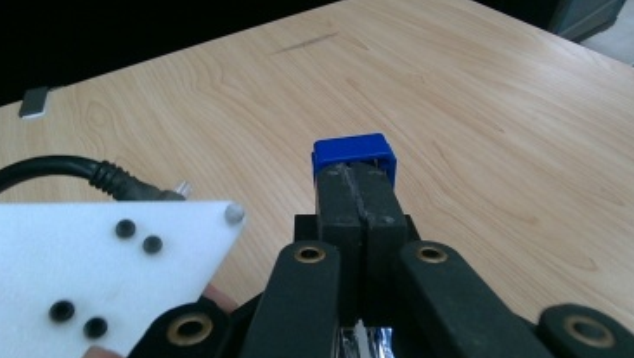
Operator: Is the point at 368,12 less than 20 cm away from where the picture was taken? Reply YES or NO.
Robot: NO
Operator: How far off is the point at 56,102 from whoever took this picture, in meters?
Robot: 0.370 m
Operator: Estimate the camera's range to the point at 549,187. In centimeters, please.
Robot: 27.4 cm
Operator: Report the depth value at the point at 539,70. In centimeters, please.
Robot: 37.9 cm
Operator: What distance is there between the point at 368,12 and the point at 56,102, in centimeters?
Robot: 36.9 cm
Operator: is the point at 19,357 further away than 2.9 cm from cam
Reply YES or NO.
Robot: YES
